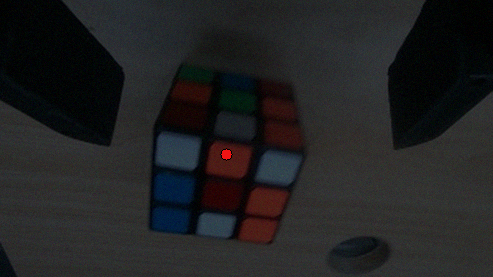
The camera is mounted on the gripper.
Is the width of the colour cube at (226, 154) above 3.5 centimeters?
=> yes
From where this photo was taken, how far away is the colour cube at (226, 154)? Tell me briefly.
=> The distance from the camera to the colour cube at (226, 154) is 13 centimeters.
